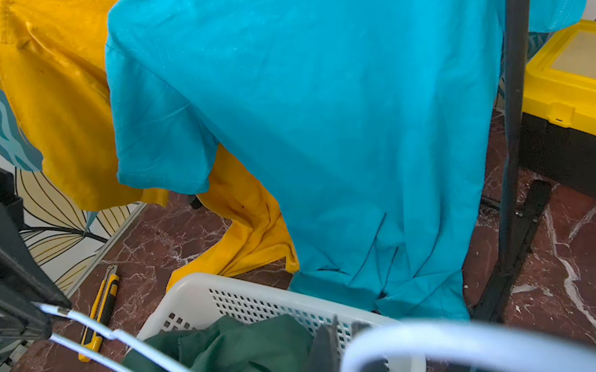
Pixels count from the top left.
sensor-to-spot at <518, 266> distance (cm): 45.1
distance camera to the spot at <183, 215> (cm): 78.5
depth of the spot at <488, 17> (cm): 29.2
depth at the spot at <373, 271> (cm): 50.5
